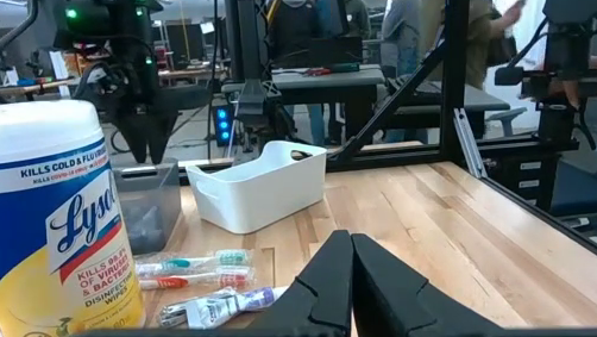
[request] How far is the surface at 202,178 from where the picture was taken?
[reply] Approx. 542 mm.
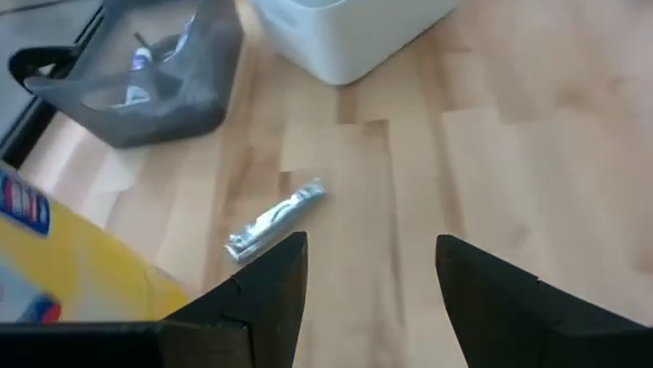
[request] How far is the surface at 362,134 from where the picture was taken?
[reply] Approx. 340 mm.
